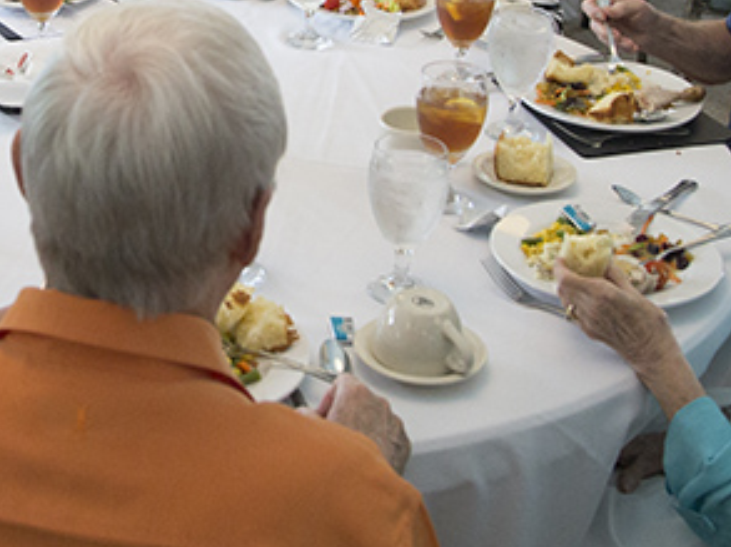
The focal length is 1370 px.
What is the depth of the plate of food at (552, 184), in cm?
193.2
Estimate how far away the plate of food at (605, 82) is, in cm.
219.5
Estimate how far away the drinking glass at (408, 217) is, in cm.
156.2
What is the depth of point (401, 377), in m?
1.525
